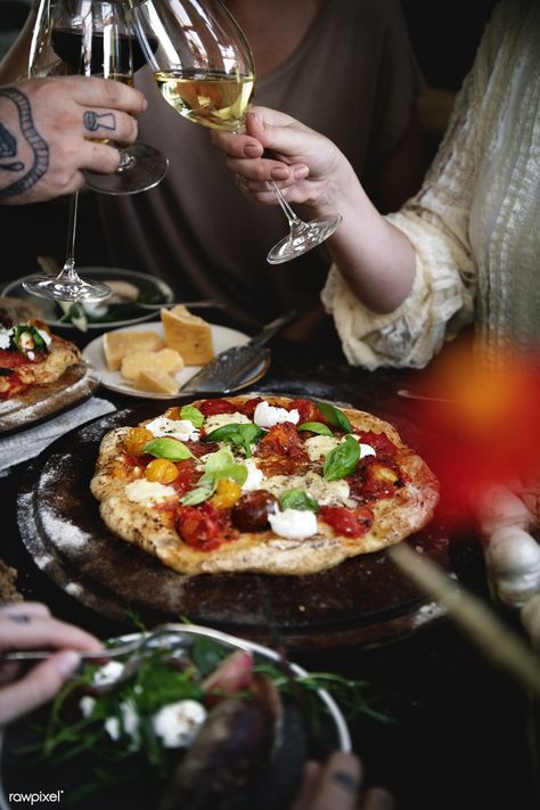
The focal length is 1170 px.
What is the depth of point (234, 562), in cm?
87.7
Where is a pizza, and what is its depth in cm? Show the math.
Position in the image: (261, 484)
Edges: (90, 484), (435, 488)
Span in pixels = √((435 - 90)² + (488 - 484)²) = 345 px
Physical span ≈ 28.5 cm
Depth = focal length · physical span / span in pixels = 1170 · 28.5 / 345 = 96.7 cm
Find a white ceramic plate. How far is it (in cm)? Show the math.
Position in the image: (182, 377)
Edges: (87, 361), (267, 363)
Span in pixels = √((267 - 87)² + (363 - 361)²) = 180 px
Physical span ≈ 19.2 cm
Depth = focal length · physical span / span in pixels = 1170 · 19.2 / 180 = 124.8 cm
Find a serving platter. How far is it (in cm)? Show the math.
Position in the image: (209, 597)
Edges: (17, 512), (438, 618)
Span in pixels = √((438 - 17)² + (618 - 512)²) = 434 px
Physical span ≈ 32.3 cm
Depth = focal length · physical span / span in pixels = 1170 · 32.3 / 434 = 87.1 cm
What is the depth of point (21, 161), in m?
0.92
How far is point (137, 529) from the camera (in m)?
0.91
